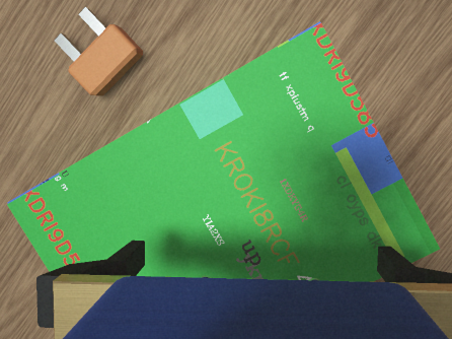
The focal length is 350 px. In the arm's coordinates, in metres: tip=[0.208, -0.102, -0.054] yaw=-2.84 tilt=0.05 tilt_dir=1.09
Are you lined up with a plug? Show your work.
Plug: pixel (100, 56)
Where the gripper would land: (263, 231)
Offset right in the image: about -0.098 m
Offset up in the image: about 0.095 m
Image right, in the arm's axes = (cos(yaw), sin(yaw)) = (cos(-2.84), sin(-2.84)) = (-0.955, -0.297)
Image up, in the arm's axes = (-sin(yaw), cos(yaw)) = (0.297, -0.955)
Move = offset right * image right + offset up * image up = -0.098 * (-0.955, -0.297) + 0.095 * (0.297, -0.955) = (0.122, -0.062) m
Target = tip + move = (0.208, -0.102) + (0.122, -0.062) = (0.330, -0.164) m
Length of the move = sqrt(0.122^2 + (-0.062)^2) = 0.137 m
Lined up (within 0.02 m)? 0.137 >= 0.02, so no
